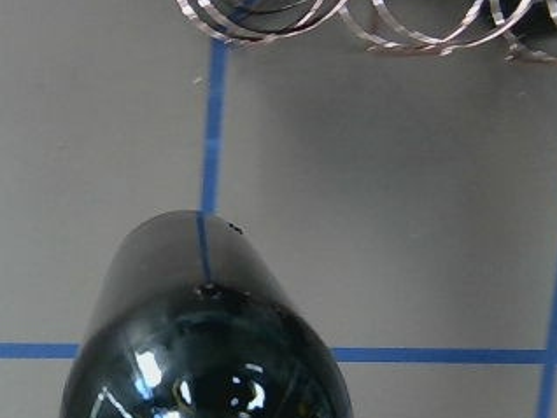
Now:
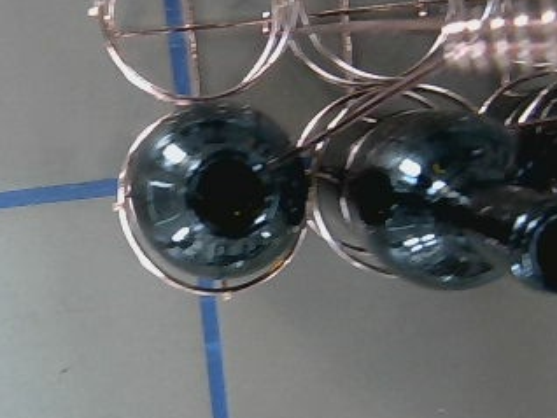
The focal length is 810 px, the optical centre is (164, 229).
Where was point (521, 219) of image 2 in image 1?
moved
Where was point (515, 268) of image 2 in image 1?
moved
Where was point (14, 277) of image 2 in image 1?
[27, 43]
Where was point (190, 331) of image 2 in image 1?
[192, 125]
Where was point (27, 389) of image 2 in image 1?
[22, 161]
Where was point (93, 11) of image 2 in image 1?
out of view
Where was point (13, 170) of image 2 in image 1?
out of view
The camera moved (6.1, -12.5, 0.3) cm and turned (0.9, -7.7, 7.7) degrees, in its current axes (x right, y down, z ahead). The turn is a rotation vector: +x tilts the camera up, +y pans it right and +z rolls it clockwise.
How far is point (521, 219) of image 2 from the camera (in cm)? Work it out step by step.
Match in image 1: it moved, so can't triangulate
Depth ≈ 22.7 cm
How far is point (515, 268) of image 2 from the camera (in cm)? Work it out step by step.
Match in image 1: it moved, so can't triangulate
Depth ≈ 23.0 cm
